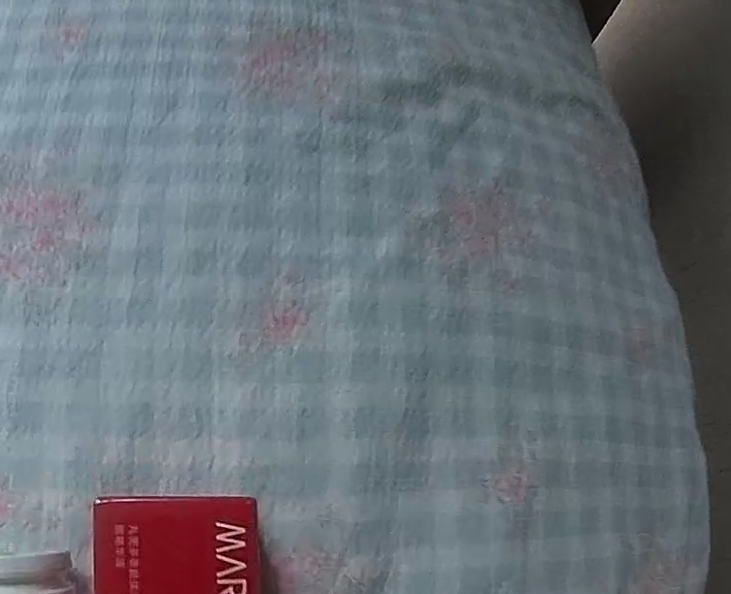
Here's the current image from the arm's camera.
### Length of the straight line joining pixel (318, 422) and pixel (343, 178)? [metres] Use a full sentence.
Pixel (343, 178) lies at a distance from pixel (318, 422) of about 0.114m.

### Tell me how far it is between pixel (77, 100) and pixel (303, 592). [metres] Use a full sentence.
Going straight from pixel (77, 100) to pixel (303, 592) covers 0.236m.

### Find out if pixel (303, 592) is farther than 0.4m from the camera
no

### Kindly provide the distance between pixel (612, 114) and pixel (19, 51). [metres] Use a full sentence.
A string stretched from pixel (612, 114) to pixel (19, 51) would measure 0.383m.

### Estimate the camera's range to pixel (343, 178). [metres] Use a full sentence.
Seen from the camera, pixel (343, 178) lies at a depth of 0.269m.

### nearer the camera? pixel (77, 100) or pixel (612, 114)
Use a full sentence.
The nearer to the camera, of pixel (77, 100) and pixel (612, 114), is pixel (77, 100).

